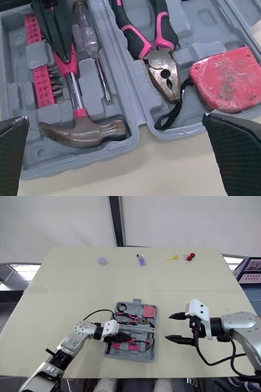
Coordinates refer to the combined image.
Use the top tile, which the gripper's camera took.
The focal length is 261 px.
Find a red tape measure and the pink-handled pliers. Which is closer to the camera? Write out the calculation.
Red tape measure: pixel (227, 80), depth ≈ 23.1 cm
Pink-handled pliers: pixel (156, 41), depth ≈ 25.5 cm
Comparison: 23.1 < 25.5
Answer: red tape measure
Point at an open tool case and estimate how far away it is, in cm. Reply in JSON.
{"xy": [14, 100], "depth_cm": 25.8}
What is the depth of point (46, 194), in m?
0.228
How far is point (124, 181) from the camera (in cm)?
22.4
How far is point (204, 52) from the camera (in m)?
0.250
